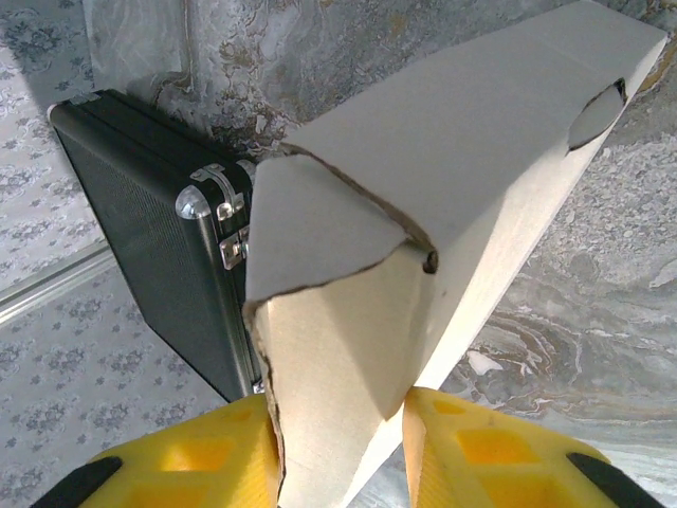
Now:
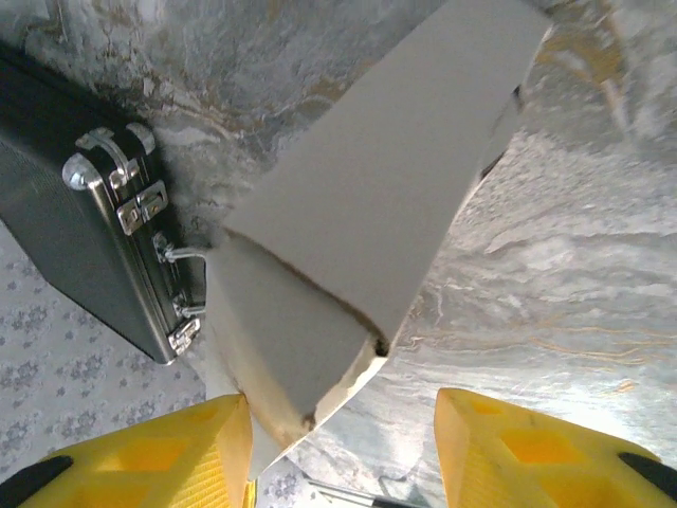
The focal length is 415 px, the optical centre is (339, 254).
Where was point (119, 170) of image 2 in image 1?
[226, 204]
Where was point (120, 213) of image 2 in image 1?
[222, 246]
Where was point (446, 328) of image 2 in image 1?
[586, 389]
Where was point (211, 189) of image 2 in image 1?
hidden
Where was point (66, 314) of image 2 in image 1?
[158, 360]
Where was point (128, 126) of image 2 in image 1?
[238, 162]
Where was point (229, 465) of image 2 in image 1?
on the gripper
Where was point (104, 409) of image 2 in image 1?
hidden
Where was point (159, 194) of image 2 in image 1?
hidden
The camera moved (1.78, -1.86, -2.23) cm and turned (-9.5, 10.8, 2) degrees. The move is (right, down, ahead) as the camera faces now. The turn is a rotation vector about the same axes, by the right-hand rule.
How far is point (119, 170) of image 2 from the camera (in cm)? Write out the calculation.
In image 1: (226, 204)
Lens distortion: small
Corrected for the turn = (226, 204) rotated by (9.5, -10.8, -2) degrees = (127, 131)
Disparity in y = 131 - 170 = -39 px
Pixels from centre = 131 - 254 = -123 px
Depth = (focal length * move down - pixels from centre * move ahead) / disparity = (415 * (-1.86) - (-123) * (-2.23)) / (-39) = (-771.9 - 274.29) / (-39) = -1046.19 / (-39) = 26.8 cm
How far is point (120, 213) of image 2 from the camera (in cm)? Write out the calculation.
In image 1: (222, 246)
Lens distortion: small
Corrected for the turn = (222, 246) rotated by (9.5, -10.8, -2) degrees = (127, 179)
Disparity in y = 179 - 213 = -34 px
Pixels from centre = 179 - 254 = -75 px
Depth = (focal length * move down - pixels from centre * move ahead) / disparity = (415 * (-1.86) - (-75) * (-2.23)) / (-34) = (-771.9 - 167.25) / (-34) = -939.15 / (-34) = 27.6 cm
